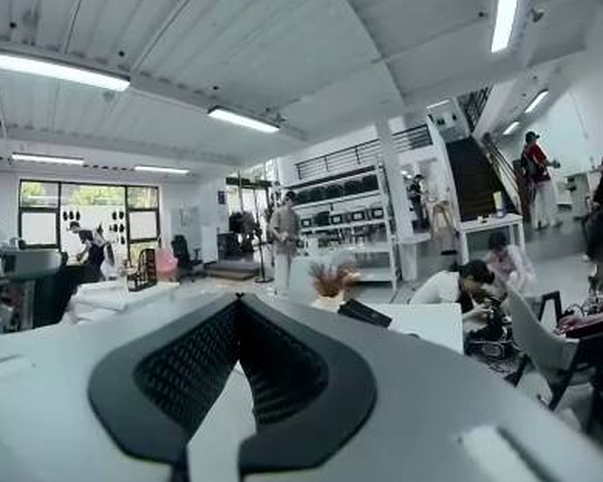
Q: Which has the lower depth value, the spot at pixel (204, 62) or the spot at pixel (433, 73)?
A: spot at pixel (204, 62)
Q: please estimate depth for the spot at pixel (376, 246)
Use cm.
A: 366
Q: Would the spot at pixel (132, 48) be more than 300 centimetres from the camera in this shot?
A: no
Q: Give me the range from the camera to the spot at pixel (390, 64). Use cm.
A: 242
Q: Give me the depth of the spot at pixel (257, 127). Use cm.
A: 288
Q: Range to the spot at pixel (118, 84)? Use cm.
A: 126
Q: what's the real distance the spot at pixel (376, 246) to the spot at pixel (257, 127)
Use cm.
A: 248
